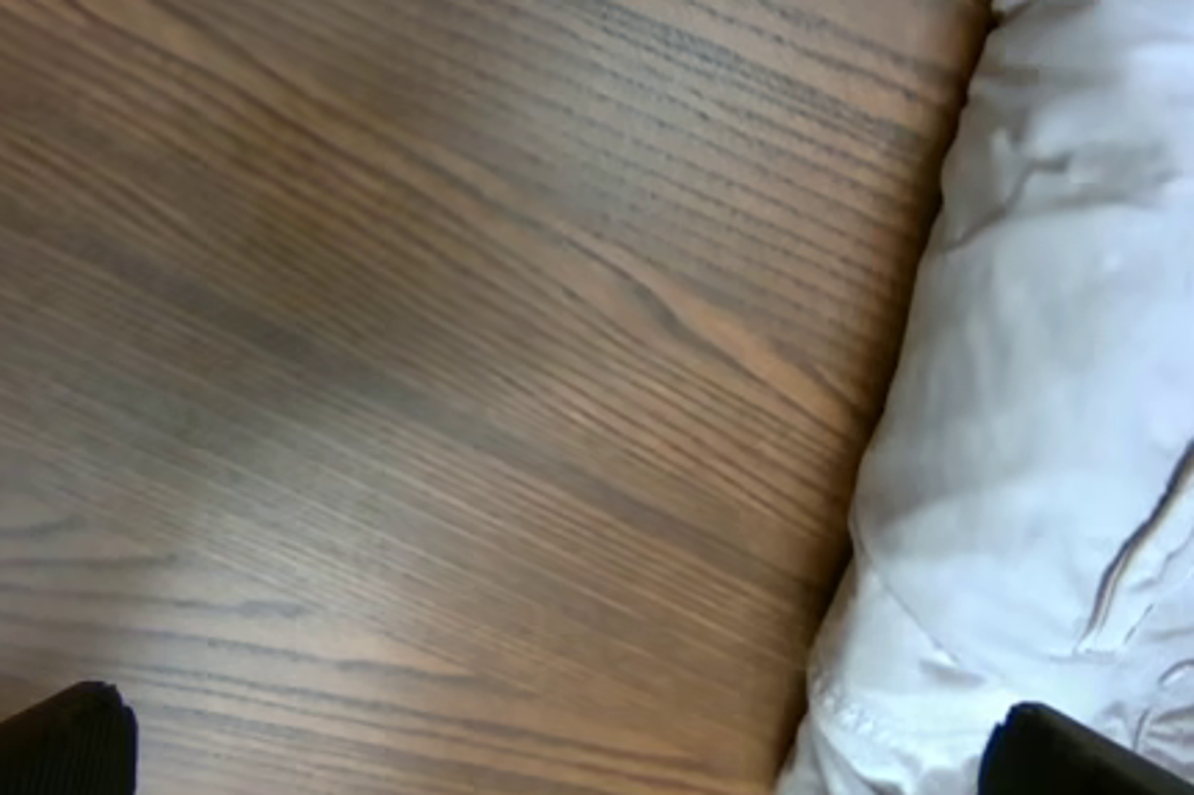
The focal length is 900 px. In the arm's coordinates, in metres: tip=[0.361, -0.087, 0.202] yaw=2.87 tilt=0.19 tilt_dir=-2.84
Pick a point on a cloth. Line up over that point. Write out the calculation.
Cloth: pixel (1151, 499)
Spot straight below the gripper: (459, 297)
Error right in the image ≈ 0.202 m
Error up in the image ≈ -0.050 m
Image right, in the arm's axes = (cos(yaw), sin(yaw)) = (cos(2.87), sin(2.87)) = (-0.963, 0.268)
Image up, in the arm's axes = (-sin(yaw), cos(yaw)) = (-0.268, -0.963)
Move = error right × image right + error up × image up = 0.202 × (-0.963, 0.268) + (-0.050) × (-0.268, -0.963) = (-0.181, 0.102) m
Target = tip + move = (0.361, -0.087) + (-0.181, 0.102) = (0.180, 0.015) m
Length of the move = √((-0.181)² + 0.102²) = 0.208 m
Lined up before moving (within 0.02 m)? 0.208 ≥ 0.02, so no
